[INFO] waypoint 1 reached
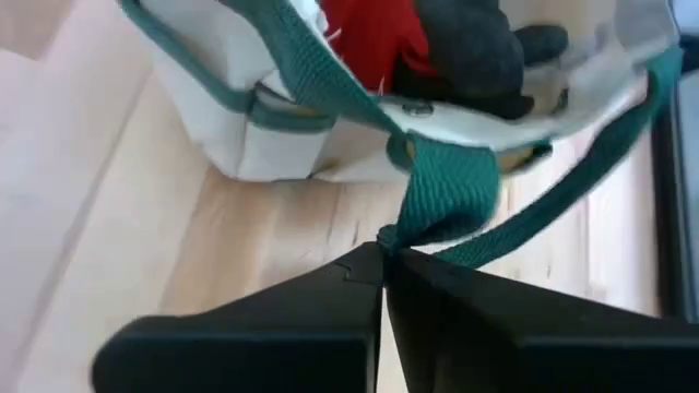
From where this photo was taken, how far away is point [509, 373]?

approximately 4.0 centimetres

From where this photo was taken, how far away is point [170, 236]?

approximately 18.0 centimetres

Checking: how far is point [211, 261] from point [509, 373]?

approximately 17.1 centimetres

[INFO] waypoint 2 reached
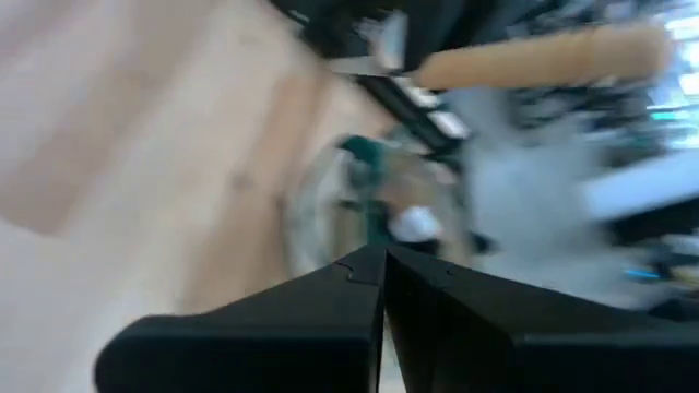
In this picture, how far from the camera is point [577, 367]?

approximately 3.9 centimetres

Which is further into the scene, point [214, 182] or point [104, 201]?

point [214, 182]

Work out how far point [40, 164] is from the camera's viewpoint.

approximately 23.8 centimetres

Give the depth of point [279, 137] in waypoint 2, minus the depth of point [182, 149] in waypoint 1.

21.1 centimetres

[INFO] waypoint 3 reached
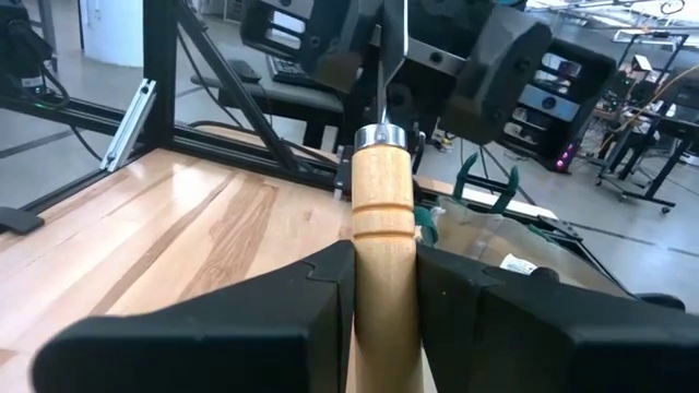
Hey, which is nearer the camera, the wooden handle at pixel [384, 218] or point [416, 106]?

the wooden handle at pixel [384, 218]

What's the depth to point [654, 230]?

approximately 338.3 centimetres

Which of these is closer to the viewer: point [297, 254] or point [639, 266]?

point [297, 254]

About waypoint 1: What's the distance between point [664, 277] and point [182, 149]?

approximately 41.9 centimetres

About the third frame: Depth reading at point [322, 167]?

approximately 62.2 centimetres

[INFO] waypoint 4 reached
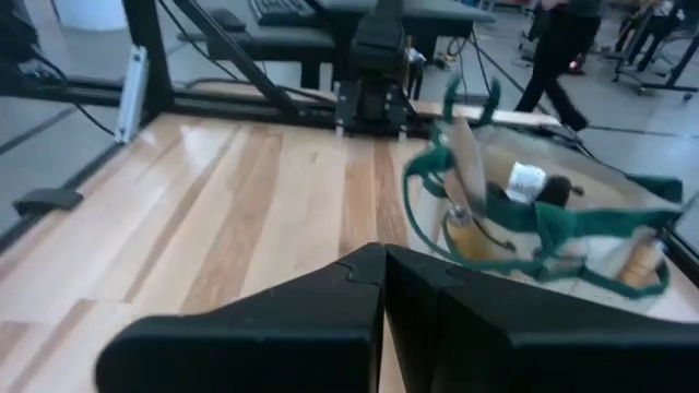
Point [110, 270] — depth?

approximately 33.4 centimetres

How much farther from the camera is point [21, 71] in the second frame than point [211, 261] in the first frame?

6.5 centimetres

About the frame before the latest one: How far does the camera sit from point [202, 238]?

approximately 40.5 centimetres

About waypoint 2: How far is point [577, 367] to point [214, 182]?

approximately 32.3 centimetres

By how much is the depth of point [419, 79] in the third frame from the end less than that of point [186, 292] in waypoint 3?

16.8 centimetres

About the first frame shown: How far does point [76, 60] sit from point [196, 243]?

approximately 11.0 centimetres

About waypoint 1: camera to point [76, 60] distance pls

approximately 17.8 centimetres

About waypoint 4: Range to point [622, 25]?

approximately 421.5 centimetres

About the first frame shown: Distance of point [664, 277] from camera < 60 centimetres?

yes

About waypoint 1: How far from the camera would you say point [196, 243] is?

approximately 18.3 centimetres

